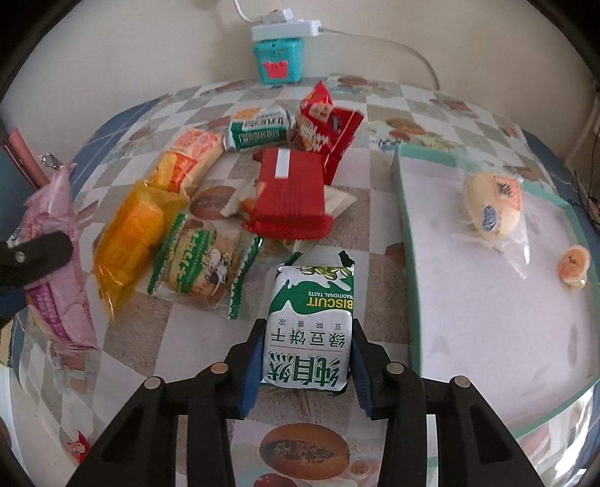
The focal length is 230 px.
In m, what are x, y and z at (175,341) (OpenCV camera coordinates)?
(-0.089, 0.054, 0.136)

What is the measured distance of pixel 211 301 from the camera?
13.6 cm

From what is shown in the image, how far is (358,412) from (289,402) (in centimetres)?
4.1

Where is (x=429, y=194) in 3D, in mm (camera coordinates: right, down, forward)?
(111, -61, 177)

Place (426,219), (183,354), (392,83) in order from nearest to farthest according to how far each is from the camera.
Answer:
(183,354)
(426,219)
(392,83)

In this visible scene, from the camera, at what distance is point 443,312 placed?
0.436 feet

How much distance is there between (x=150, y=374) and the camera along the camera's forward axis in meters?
0.12

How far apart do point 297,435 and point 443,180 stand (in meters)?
0.24

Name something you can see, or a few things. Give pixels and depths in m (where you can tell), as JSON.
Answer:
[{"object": "wrapped bun", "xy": [491, 206], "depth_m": 0.123}, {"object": "green-edged cake", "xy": [203, 258], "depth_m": 0.139}, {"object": "orange bag", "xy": [131, 240], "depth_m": 0.133}, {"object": "white tray", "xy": [408, 240], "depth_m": 0.136}, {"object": "small orange sweet", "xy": [574, 263]}, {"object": "red pack", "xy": [291, 194], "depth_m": 0.131}]

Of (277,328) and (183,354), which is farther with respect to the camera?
(183,354)

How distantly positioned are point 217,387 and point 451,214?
0.21 metres

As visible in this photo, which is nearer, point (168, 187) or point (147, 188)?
point (147, 188)

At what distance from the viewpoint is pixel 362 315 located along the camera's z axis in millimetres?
140

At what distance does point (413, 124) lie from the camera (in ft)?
0.78

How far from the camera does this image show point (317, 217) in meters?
0.13

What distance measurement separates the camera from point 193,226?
0.18 m

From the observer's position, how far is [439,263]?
149 millimetres
